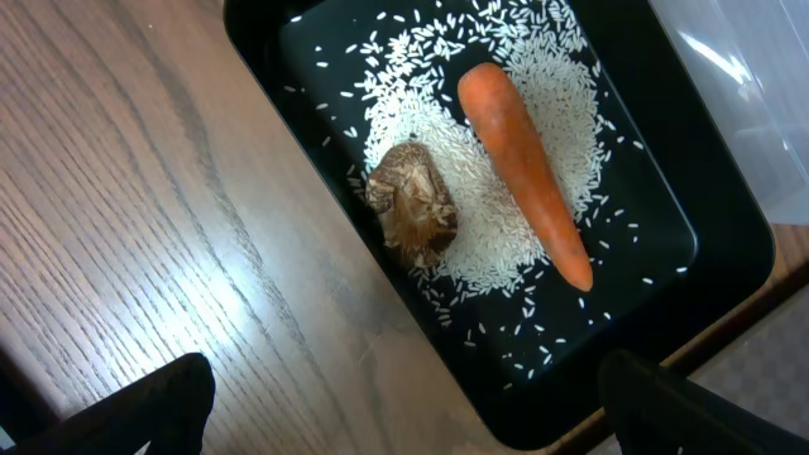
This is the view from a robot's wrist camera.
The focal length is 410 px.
Give the straight-line distance between the smooth tapered orange carrot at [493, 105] and the tool tip. Reply in plain English.
The gap is 15.6 cm.

Along the line the hand is pointing, how far ahead of the fingertips does the shallow black tray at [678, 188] lie? Reply in plain English.
16.6 cm from the fingertips.

Would you say the shallow black tray is left or right of the gripper? Reply in plain English.
right

